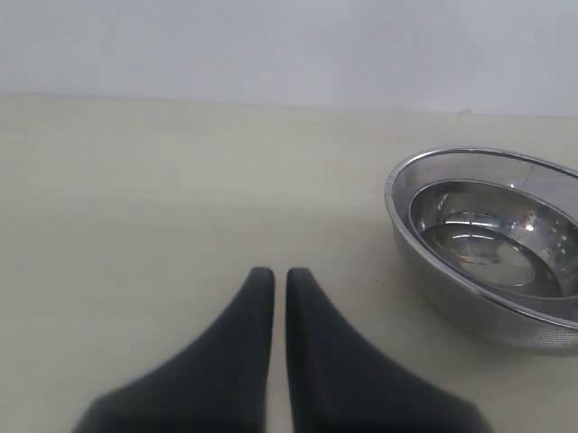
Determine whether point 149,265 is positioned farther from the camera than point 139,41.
No
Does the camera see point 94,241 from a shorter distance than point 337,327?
No
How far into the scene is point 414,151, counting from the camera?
About 22.8 inches
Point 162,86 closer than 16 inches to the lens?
No
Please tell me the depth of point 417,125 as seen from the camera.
About 25.6 inches
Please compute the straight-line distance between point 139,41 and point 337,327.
About 24.3 inches
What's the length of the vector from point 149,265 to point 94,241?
About 2.4 inches
